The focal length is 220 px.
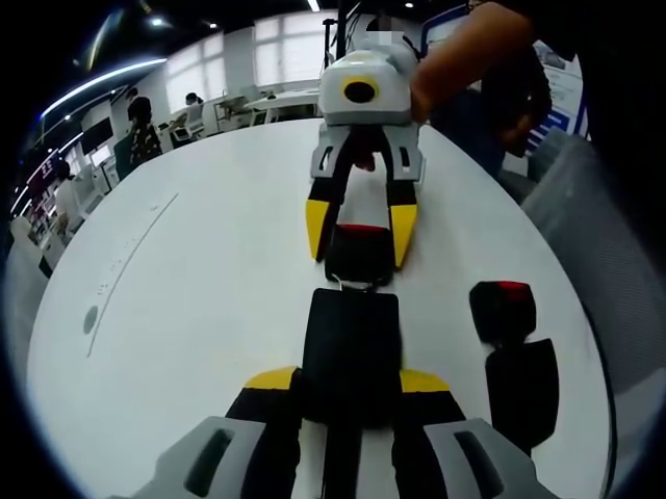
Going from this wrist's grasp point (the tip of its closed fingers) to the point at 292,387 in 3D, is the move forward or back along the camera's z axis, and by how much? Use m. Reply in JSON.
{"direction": "back", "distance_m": 0.031}

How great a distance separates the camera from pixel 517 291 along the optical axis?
12.6 centimetres

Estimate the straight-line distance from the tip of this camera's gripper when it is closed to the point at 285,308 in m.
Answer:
0.069

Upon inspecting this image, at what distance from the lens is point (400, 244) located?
0.528ft

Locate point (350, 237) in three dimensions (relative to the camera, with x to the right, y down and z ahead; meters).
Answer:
(0.004, -0.022, 0.162)

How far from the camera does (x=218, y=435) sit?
0.158 feet

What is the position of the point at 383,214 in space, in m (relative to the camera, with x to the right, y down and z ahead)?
(0.041, -0.056, 0.230)

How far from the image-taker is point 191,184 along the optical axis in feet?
1.017

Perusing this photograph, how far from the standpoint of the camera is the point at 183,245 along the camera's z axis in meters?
0.203

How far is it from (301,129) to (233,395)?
1.891 feet

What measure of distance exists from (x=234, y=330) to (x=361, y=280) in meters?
0.101

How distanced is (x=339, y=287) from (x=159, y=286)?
18.6cm

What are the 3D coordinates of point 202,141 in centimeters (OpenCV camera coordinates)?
(-48.4, -42.6, 54.3)

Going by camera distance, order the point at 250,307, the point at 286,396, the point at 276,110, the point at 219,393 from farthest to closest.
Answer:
the point at 276,110 → the point at 250,307 → the point at 219,393 → the point at 286,396

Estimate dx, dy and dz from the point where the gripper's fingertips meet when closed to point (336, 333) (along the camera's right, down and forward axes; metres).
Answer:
(-0.008, -0.025, -0.009)

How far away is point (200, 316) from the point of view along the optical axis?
0.488 feet

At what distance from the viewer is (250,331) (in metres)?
0.144

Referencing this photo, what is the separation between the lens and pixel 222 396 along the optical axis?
0.111 m

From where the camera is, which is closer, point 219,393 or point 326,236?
point 219,393

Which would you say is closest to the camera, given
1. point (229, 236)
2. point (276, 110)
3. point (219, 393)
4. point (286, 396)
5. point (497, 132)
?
point (286, 396)

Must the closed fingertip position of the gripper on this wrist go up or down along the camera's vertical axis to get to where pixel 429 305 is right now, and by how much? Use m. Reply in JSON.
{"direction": "up", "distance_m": 0.030}

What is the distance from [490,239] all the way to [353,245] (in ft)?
0.549

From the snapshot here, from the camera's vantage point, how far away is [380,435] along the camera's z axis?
100mm

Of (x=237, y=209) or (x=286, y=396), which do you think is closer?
(x=286, y=396)

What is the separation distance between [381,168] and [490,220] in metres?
0.175

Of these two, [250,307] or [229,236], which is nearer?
[250,307]
